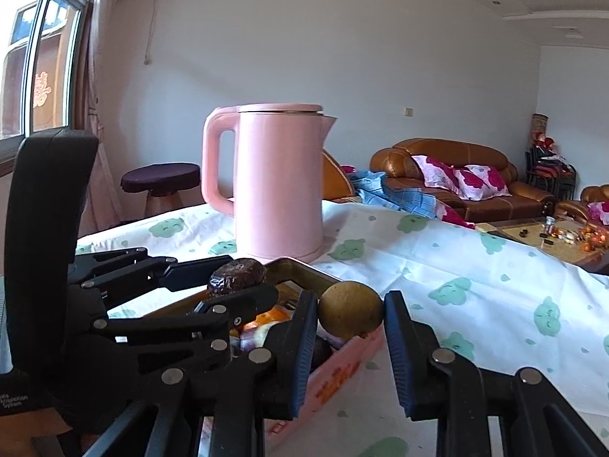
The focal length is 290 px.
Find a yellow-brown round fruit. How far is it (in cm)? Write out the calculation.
Location: (351, 309)
Edges: (350, 281), (350, 338)
Apparent span = 338 - 281 = 57 px
Actual span: about 2.3 cm
Depth = focal length * actual span / apparent span = 290 * 2.3 / 57 = 11.7 cm
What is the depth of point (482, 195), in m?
2.543
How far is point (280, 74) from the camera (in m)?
2.237
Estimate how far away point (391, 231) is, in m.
0.471
